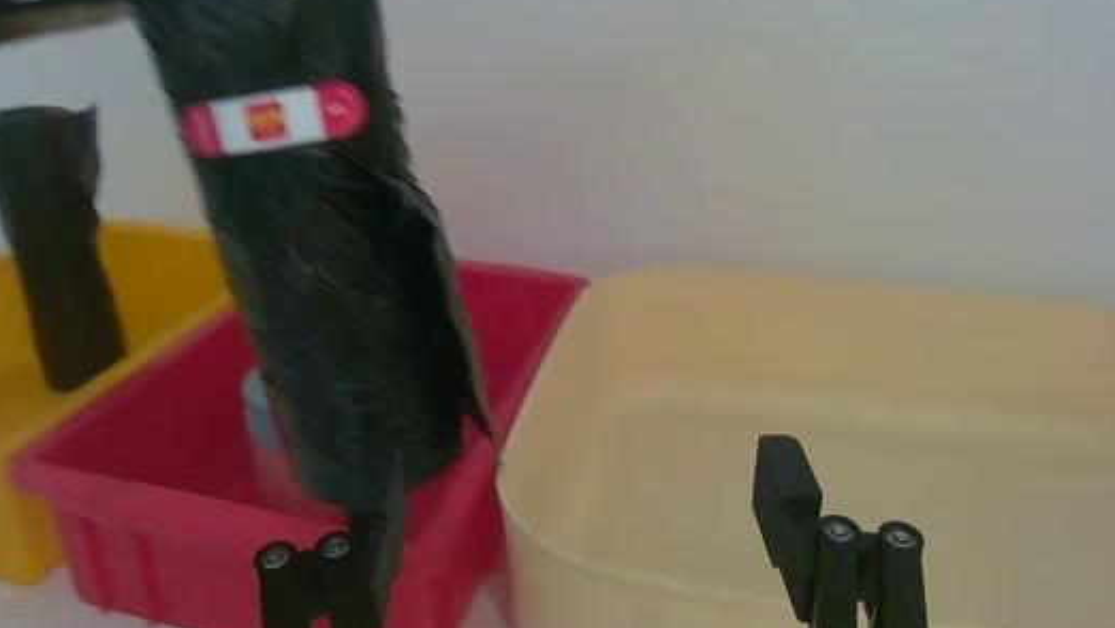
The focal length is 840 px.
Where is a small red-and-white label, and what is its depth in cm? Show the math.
Position in the image: (323, 112)
Edges: (182, 135), (365, 105)
Size in the image = √((365 − 182)² + (135 − 105)²) = 185 px
True size ≈ 3.6 cm
Depth = focal length × true size ÷ size in the image = 840 × 3.6 ÷ 185 = 16.3 cm
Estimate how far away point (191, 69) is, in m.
0.154
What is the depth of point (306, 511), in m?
0.318
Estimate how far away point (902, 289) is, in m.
0.400
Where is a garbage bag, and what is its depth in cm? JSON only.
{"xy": [39, 150], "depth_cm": 39.3}
